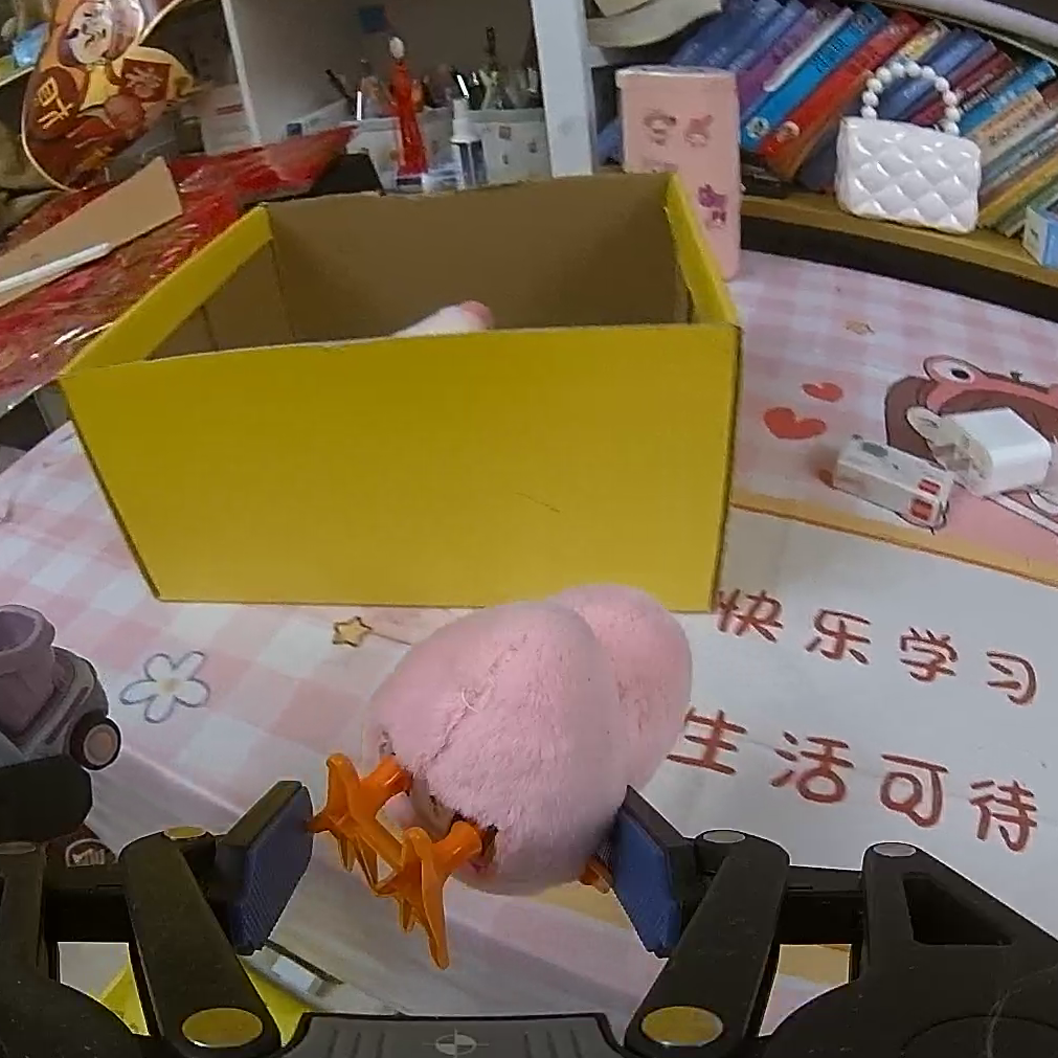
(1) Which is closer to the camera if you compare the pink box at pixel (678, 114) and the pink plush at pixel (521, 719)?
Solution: The pink plush
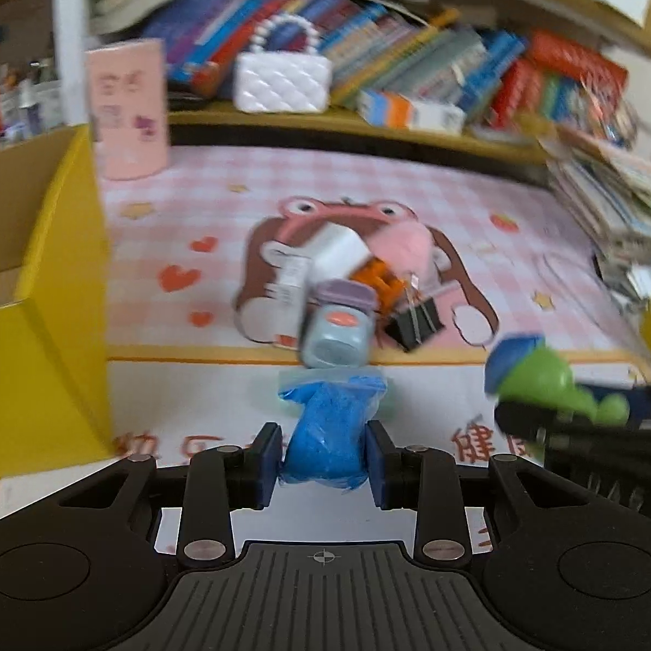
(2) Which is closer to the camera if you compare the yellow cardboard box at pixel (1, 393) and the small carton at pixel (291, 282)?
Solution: The yellow cardboard box
